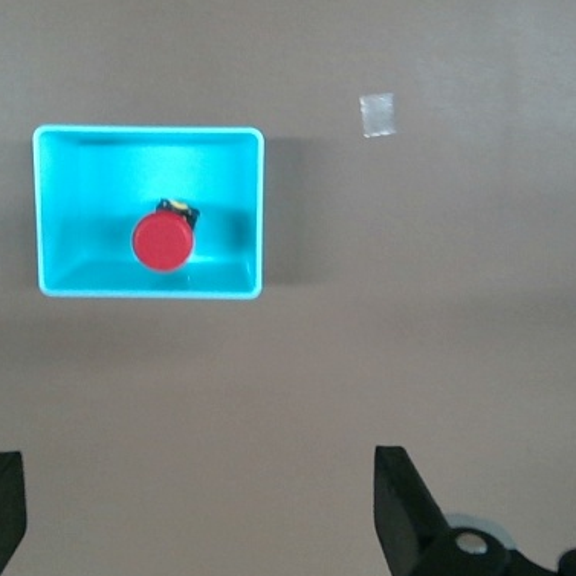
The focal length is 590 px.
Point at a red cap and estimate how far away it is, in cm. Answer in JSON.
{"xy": [162, 236], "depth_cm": 38.1}
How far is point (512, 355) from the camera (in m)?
0.47
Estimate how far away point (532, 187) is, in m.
0.45
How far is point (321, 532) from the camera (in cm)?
49.8
